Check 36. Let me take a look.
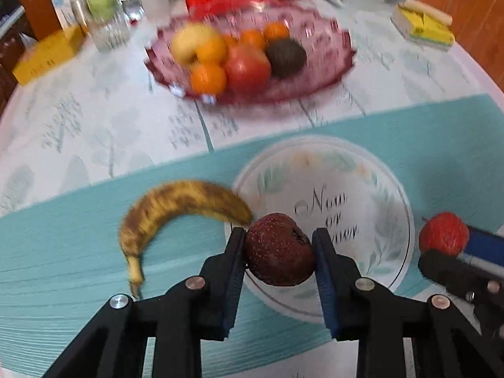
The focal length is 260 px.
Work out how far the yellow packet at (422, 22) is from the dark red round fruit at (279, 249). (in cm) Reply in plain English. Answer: The real-world distance between the yellow packet at (422, 22) and the dark red round fruit at (279, 249) is approximately 59.3 cm.
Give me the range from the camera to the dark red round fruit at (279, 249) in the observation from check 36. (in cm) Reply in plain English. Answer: The distance between the camera and the dark red round fruit at (279, 249) in the observation from check 36 comes out to 10.1 cm.
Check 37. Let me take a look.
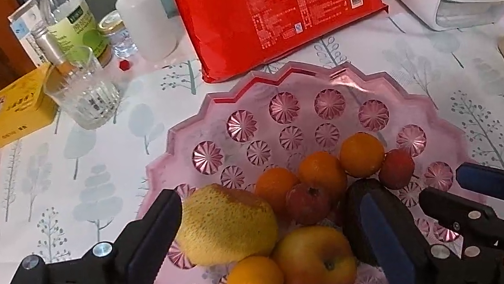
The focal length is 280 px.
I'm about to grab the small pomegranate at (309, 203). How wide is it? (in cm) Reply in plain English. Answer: The small pomegranate at (309, 203) has a width of 3.5 cm.
